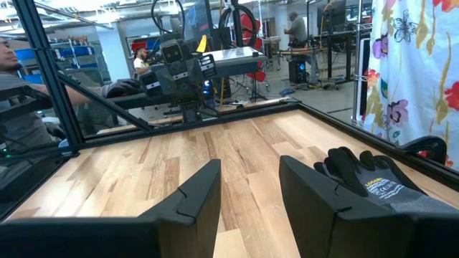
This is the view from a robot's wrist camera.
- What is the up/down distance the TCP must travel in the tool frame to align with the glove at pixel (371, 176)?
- Down by 0.143 metres.
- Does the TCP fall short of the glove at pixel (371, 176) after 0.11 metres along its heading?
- Yes.
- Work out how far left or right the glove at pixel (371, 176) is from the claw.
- Right by 0.216 metres.
